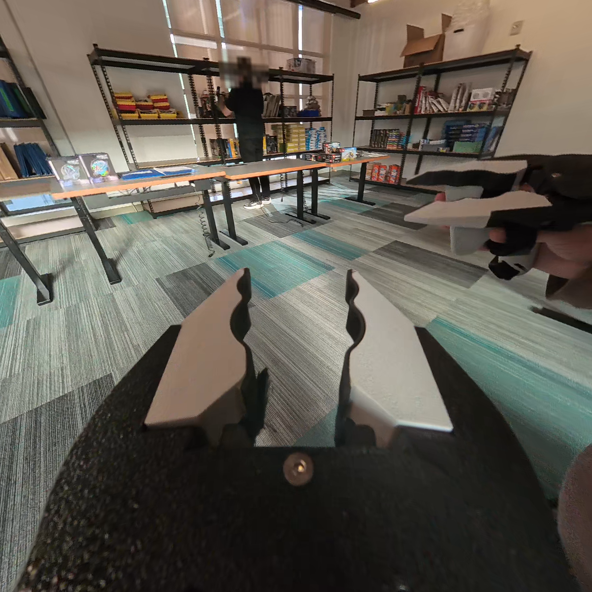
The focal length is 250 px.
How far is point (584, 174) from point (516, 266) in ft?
0.328

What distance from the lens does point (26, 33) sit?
2655 mm

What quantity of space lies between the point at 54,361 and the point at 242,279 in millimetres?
1911

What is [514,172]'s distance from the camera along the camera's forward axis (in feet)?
0.737

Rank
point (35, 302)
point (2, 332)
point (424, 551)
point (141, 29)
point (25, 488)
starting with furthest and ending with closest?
1. point (141, 29)
2. point (35, 302)
3. point (2, 332)
4. point (25, 488)
5. point (424, 551)

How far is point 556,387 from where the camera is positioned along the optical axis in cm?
122.0

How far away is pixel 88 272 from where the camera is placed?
2.295 meters

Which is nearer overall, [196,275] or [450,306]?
[450,306]

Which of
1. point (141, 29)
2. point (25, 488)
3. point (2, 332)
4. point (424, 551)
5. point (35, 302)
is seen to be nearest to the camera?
point (424, 551)

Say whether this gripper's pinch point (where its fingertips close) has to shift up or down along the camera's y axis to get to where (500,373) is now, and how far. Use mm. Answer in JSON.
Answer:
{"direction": "down", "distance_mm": 420}

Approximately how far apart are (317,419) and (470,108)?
192.20 inches

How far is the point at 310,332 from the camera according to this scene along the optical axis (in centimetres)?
156.4

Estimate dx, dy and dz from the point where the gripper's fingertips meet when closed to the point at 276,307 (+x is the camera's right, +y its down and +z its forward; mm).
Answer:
(-144, 99, 1639)

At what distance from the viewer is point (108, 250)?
105.50 inches

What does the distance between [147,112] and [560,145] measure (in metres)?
5.591

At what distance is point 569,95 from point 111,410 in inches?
218.32

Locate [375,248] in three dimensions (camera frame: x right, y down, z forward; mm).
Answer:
(842, -503, 2624)

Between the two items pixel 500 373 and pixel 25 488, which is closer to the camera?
pixel 25 488

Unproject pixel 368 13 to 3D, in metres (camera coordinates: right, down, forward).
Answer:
(1.356, -5.273, 4.639)

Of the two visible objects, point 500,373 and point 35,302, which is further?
point 35,302

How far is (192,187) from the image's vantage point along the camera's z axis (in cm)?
211.4

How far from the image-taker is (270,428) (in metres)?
1.072

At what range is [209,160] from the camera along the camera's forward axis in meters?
3.758

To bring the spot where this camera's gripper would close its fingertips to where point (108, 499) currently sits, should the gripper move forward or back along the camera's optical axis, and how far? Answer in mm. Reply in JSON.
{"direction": "back", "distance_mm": 104}

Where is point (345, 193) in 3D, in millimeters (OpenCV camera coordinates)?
(920, -1900, 4617)

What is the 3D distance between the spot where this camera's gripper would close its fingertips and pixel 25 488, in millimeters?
1446

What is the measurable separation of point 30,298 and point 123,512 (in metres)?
2.807
